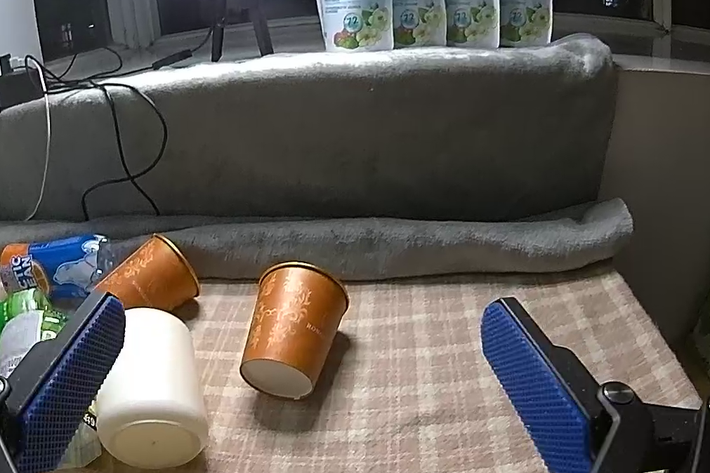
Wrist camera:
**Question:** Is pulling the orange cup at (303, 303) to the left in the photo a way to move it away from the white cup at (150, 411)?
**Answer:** No

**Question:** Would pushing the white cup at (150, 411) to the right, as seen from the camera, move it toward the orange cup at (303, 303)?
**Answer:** Yes

